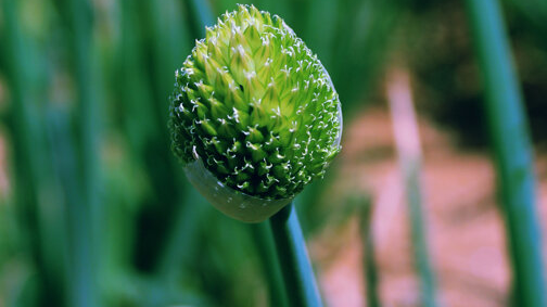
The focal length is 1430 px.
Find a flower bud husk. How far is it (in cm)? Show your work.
Pixel: (253, 114)
Endpoints: (249, 8), (259, 218)
Apparent size = √((259 - 249)² + (218 - 8)²) = 210 px
True size ≈ 4.2 cm
Distance from the camera = focal length · true size / apparent size = 1430 · 4.2 / 210 = 28.6 cm
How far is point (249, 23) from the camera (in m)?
0.294
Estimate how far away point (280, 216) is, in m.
0.294
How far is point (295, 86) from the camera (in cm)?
28.8
